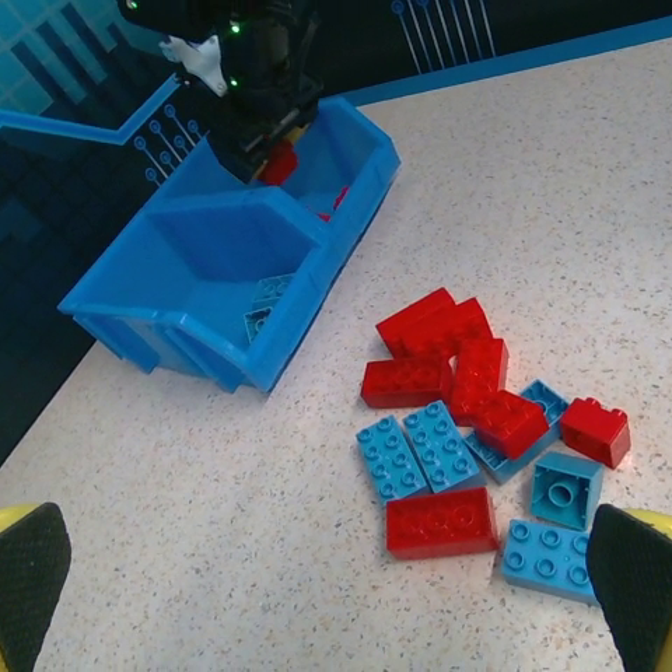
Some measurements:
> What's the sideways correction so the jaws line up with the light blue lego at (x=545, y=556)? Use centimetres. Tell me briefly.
Maybe 11.7 centimeters right.
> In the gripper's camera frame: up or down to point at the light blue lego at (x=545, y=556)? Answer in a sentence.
The answer is down.
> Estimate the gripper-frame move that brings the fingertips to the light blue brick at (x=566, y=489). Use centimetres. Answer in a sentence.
Move 13.8 centimeters right, 14.8 centimeters down and 17.2 centimeters forward.
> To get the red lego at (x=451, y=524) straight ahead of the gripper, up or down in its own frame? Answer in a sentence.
For pointing at the red lego at (x=451, y=524), the required vertical shift in the tool frame is down.
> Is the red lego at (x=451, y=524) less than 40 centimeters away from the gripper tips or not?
Yes
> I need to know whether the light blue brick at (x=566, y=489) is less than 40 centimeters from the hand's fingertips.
Yes
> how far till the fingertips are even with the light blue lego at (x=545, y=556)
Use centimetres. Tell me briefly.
Looks like 13.9 centimeters.
